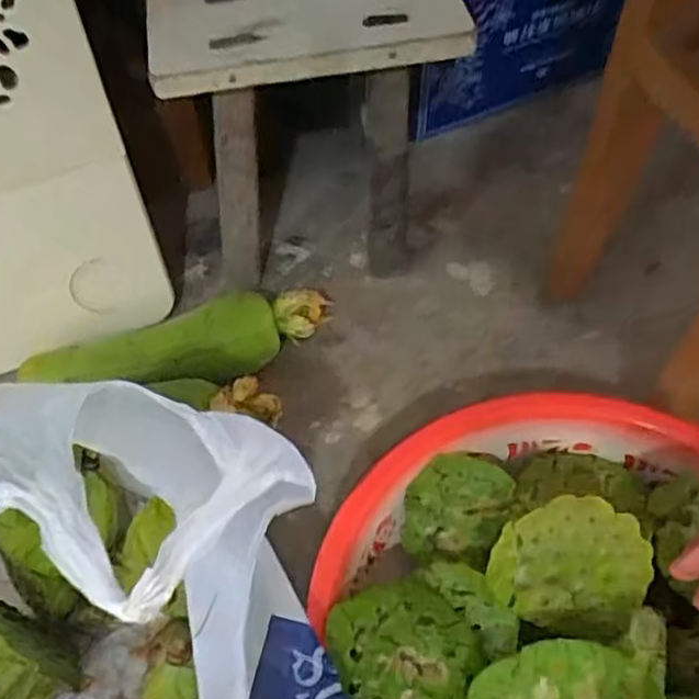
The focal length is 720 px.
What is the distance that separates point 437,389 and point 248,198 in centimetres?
24.5

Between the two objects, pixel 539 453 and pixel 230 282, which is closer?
pixel 539 453

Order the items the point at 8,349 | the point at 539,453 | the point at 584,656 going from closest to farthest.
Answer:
1. the point at 584,656
2. the point at 539,453
3. the point at 8,349

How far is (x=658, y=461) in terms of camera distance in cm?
54.5

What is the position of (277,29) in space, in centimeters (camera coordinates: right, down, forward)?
(-5.9, -25.9, 58.6)

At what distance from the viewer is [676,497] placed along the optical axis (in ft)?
1.674

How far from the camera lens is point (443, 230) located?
81.1cm

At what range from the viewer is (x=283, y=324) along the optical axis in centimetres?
65.8

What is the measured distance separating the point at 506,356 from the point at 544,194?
205 mm

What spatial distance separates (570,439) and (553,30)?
490mm

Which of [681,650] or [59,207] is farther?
[59,207]

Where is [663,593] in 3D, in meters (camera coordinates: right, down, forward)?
(0.208, 0.162, 0.488)

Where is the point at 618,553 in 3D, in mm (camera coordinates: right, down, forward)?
(158, 121, 433)

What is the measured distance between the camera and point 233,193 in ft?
2.116

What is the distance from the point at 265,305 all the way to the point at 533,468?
0.882 feet

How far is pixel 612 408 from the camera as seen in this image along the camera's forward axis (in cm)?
53.7

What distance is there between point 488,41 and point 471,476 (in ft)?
1.572

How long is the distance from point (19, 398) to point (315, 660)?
0.238 metres

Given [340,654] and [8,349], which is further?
[8,349]

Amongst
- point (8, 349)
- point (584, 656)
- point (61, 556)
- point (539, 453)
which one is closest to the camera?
point (61, 556)

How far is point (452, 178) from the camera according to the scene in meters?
0.789

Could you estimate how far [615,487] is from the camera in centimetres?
52.8

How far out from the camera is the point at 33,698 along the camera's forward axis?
0.469 m
